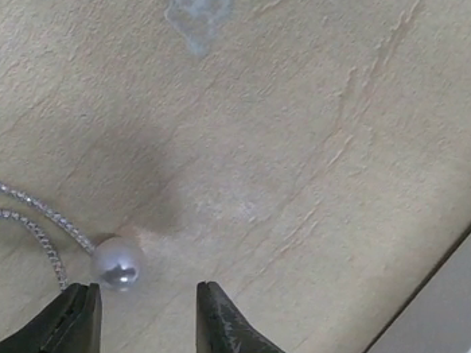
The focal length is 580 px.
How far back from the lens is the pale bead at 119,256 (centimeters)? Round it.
Its depth is about 16cm.

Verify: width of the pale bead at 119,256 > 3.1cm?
no

